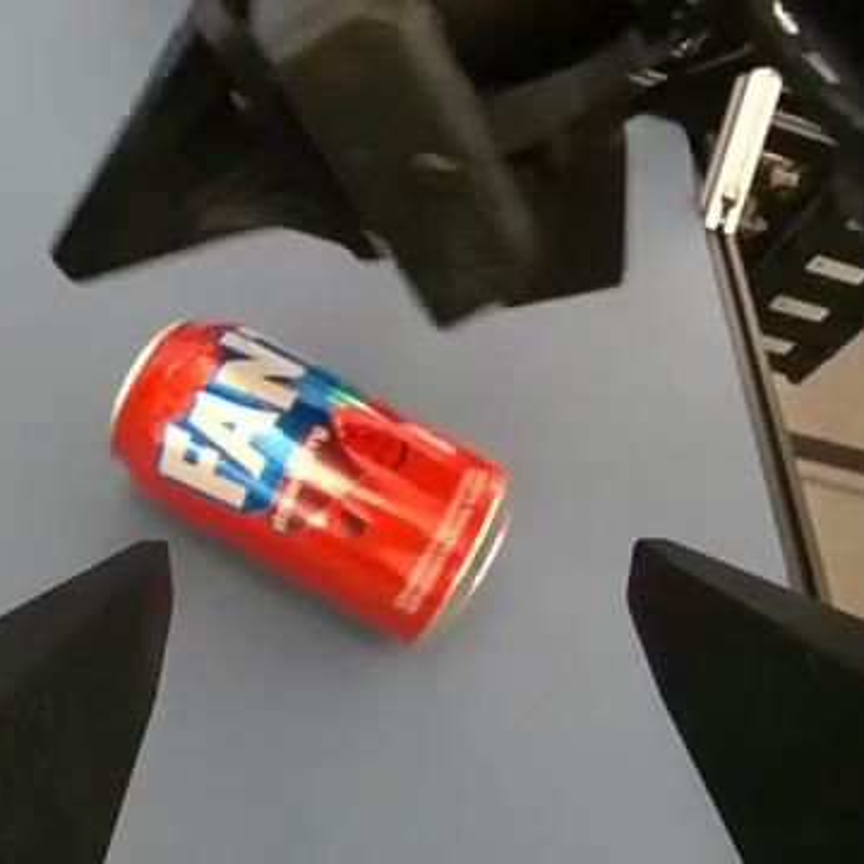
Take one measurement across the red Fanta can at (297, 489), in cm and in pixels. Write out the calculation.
Physical size ≈ 6.1 cm
Endpoints: (258, 562), (353, 389)
Size in pixels = √((353 - 258)² + (562 - 389)²) = 197 px
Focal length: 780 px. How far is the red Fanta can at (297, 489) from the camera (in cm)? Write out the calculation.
Distance from the camera = focal length × physical size / size in pixels = 780 × 6.1 / 197 = 24.2 cm
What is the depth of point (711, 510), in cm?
35.5
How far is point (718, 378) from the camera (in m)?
0.410
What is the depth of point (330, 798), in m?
0.246
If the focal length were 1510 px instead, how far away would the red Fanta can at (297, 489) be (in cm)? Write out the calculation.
Distance from the camera = focal length × physical size / size in pixels = 1510 × 6.1 / 197 = 46.8 cm
